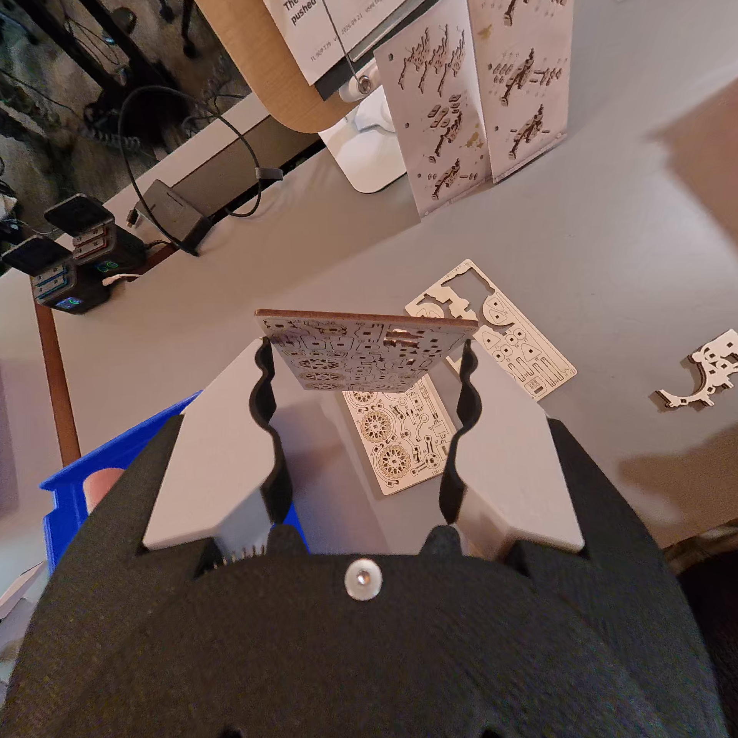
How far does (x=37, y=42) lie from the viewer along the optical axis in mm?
2127

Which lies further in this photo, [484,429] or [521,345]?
[521,345]

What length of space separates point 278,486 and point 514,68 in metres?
0.399

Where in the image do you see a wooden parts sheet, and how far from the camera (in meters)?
[359, 355], 0.161 meters

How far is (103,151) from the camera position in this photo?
171.6cm

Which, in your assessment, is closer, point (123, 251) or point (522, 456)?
point (522, 456)

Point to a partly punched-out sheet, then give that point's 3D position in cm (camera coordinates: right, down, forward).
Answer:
(507,335), at (14.5, -3.5, 32.5)

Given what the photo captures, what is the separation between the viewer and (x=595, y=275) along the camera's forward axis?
315mm

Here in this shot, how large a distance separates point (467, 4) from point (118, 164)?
2.170 m

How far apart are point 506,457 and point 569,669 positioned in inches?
1.59

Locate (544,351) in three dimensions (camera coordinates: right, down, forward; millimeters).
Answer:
(177, -18, 313)

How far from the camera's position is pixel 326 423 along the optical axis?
1.179ft

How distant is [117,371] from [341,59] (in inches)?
18.68

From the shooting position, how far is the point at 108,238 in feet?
1.431

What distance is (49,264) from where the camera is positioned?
1.479 ft

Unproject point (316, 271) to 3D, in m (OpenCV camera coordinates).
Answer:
(-0.068, -0.125, 0.400)

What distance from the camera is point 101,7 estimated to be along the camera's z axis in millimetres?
1222

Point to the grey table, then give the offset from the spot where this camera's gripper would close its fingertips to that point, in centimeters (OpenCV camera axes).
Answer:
(599, 247), offset (23.7, -11.1, 16.7)

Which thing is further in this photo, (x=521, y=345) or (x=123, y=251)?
(x=123, y=251)

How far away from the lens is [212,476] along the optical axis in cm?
7.1
